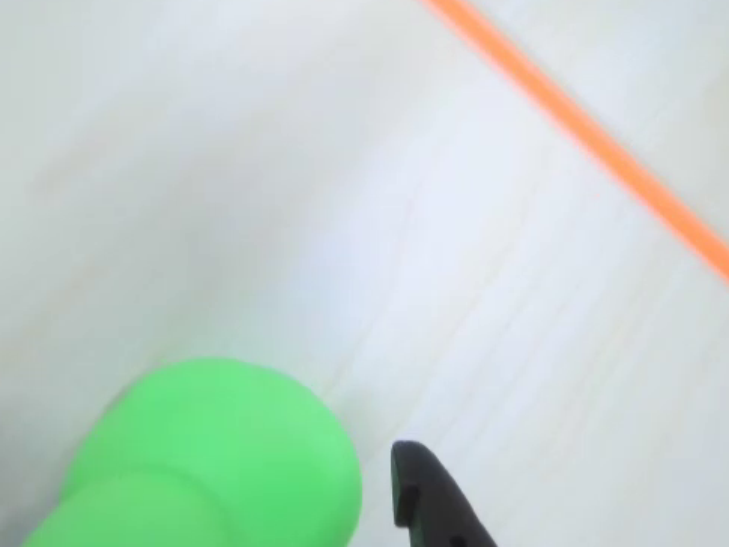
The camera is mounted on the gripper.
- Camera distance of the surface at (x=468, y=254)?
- Around 212 mm.
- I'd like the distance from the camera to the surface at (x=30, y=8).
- Roughly 197 mm from the viewpoint.
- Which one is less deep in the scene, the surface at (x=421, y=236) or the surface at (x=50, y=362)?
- It looks like the surface at (x=50, y=362) is nearer.
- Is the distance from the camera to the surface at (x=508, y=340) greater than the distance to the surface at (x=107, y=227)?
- Yes.
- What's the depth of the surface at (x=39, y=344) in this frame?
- It's 161 mm away.
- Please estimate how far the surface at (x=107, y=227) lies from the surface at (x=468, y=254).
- Around 137 mm.
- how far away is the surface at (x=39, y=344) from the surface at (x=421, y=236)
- Estimated: 144 mm.
